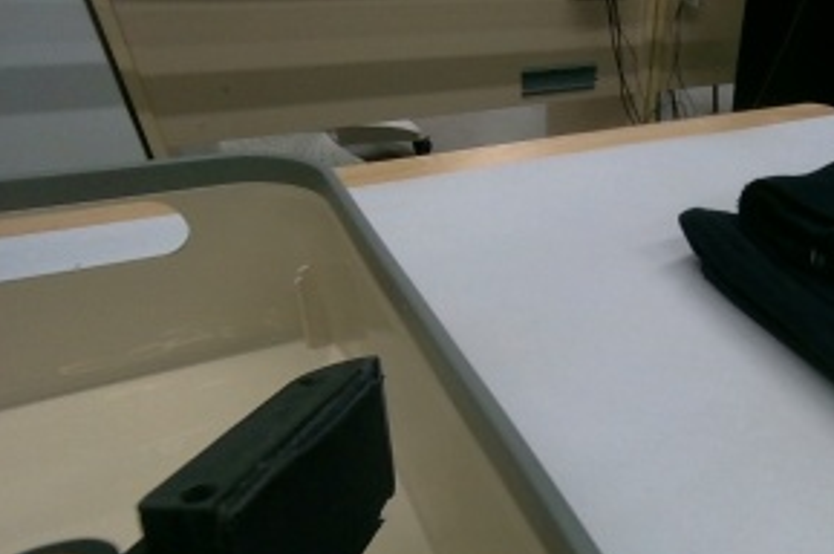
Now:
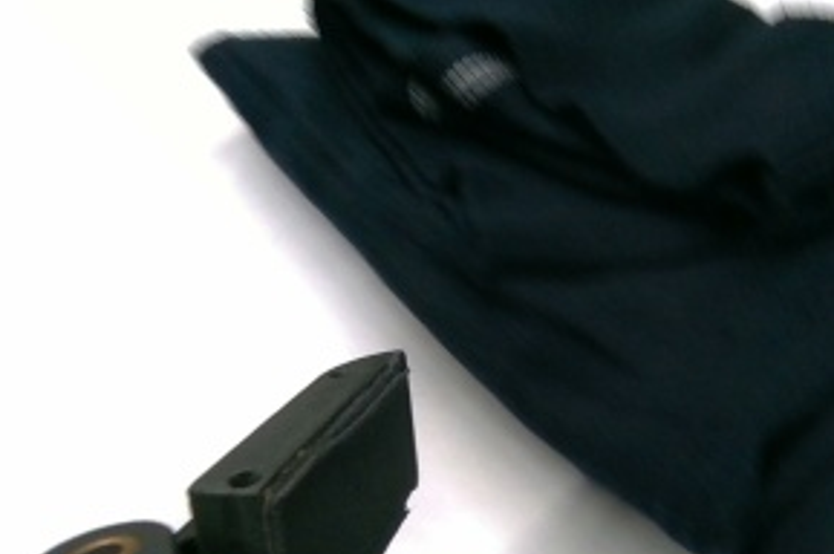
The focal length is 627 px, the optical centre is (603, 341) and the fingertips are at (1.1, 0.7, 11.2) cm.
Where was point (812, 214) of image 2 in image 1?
out of view
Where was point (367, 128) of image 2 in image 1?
[783, 269]
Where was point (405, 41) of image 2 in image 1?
[815, 227]
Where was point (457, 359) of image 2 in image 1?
out of view
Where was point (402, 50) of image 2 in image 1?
[815, 231]
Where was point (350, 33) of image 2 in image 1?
[770, 214]
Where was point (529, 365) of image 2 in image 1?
out of view
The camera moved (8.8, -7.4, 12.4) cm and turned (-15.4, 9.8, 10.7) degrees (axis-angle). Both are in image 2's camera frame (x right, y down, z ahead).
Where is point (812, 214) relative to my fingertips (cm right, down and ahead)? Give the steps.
Same point in image 1: out of view, so can't triangulate
Estimated depth ≈ 15.3 cm
Right of the camera = (x - centre x) * depth / focal length = (812 - 603) * 15.3 / 627 = 5.1 cm
Down from the camera = (y - centre y) * depth / focal length = (214 - 341) * 15.3 / 627 = -3.1 cm
Offset = (right, down, depth) - fingertips = (5.1, -3.1, 15.3) - (1.1, 0.7, 11.2) = (4.0, -3.8, 4.1) cm
Between the fingers? no
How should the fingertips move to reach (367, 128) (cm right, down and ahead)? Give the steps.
Same point in image 1: (783, 269)
Lens distortion: small
Corrected for the turn = (783, 269) rotated by (15.4, -9.8, -10.7) degrees = (647, 70)
Shift in x = 647 - 367 = 280 px
Pixels from centre = 647 - 603 = 44 px
Depth = (focal length * move right - pixels from centre * move ahead) / shift = (627 * 8.8 - 44 * 12.4) / 280 = (5517.6 - 545.6) / 280 = 4972 / 280 = 17.8 cm
Right of the camera = (x - centre x) * depth / focal length = (367 - 603) * 17.8 / 627 = -6.7 cm
Down from the camera = (y - centre y) * depth / focal length = (128 - 341) * 17.8 / 627 = -6.0 cm
Offset = (right, down, depth) - fingertips = (-6.7, -6.0, 17.8) - (1.1, 0.7, 11.2) = (-7.8, -6.7, 6.6) cm
Between the fingers? no
